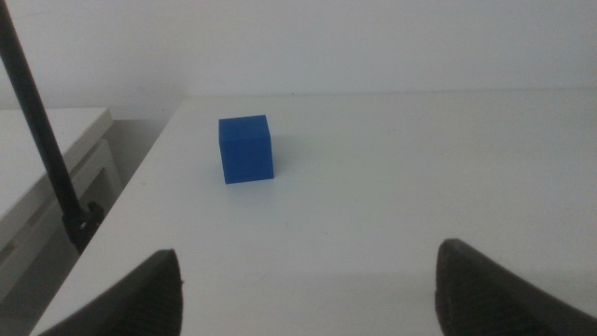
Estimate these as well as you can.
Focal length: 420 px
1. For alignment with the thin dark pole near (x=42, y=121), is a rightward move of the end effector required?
no
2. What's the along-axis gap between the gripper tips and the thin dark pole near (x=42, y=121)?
That'd be 0.325 m.
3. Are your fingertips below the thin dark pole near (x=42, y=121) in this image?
Yes.
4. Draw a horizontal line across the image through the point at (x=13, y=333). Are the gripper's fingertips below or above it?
In the image, the gripper's fingertips are above the point at (x=13, y=333).
